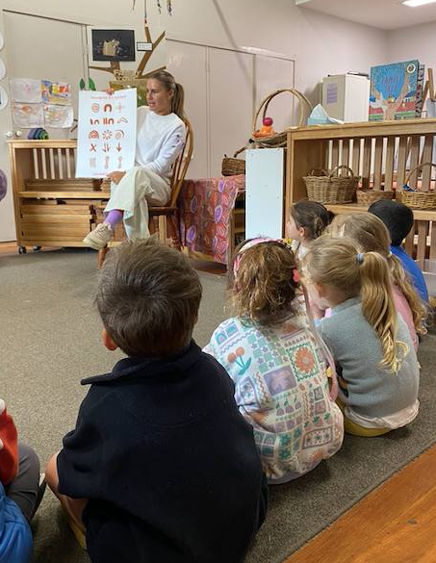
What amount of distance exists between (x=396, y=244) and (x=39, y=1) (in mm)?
3742

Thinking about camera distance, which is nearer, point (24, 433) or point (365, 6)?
point (24, 433)

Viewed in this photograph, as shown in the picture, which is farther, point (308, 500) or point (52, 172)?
point (52, 172)

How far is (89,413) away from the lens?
0.84m

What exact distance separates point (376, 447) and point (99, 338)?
1188 millimetres

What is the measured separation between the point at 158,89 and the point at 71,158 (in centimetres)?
139

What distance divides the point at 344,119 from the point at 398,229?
480 cm

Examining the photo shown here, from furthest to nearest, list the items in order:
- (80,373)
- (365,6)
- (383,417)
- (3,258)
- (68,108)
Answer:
(365,6)
(68,108)
(3,258)
(80,373)
(383,417)

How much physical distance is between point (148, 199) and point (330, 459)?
2.23 m

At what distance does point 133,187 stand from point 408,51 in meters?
5.52

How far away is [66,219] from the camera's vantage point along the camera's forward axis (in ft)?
13.2

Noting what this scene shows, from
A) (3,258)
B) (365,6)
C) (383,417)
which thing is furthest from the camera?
(365,6)

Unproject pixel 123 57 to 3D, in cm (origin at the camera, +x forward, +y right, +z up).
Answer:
(389, -67, 159)

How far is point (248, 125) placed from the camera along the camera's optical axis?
601 cm

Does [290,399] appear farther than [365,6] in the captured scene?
No

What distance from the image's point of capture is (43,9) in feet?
14.5

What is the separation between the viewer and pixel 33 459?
107 centimetres

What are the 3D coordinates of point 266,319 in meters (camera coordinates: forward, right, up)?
(1.13, 0.10, -0.08)

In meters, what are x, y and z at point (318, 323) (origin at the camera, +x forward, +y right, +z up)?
(1.44, 0.26, -0.11)

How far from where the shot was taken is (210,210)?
11.3 ft

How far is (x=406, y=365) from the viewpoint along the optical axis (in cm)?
136

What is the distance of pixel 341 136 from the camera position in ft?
8.52

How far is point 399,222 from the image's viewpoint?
6.80 ft
